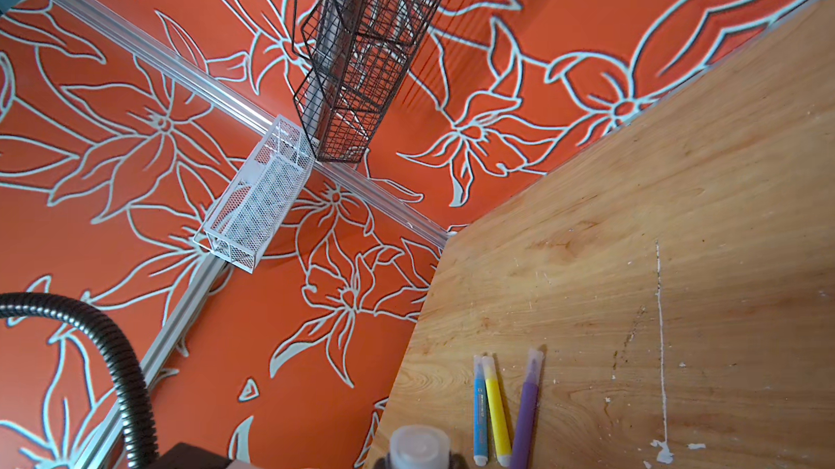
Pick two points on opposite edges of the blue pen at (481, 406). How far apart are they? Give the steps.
True span ≈ 12.6 cm
Edge pixels: (481, 358), (481, 466)
Apparent span = 466 - 358 = 108 px
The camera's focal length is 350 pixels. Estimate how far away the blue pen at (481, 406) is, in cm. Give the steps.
Depth = focal length × true span / apparent span = 350 × 12.6 / 108 = 40.8 cm
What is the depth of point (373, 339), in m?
0.795
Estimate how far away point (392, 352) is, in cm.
80.7
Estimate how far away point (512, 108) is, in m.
0.531
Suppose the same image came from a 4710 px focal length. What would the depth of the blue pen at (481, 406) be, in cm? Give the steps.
Depth = focal length × true span / apparent span = 4710 × 12.6 / 108 = 549.5 cm
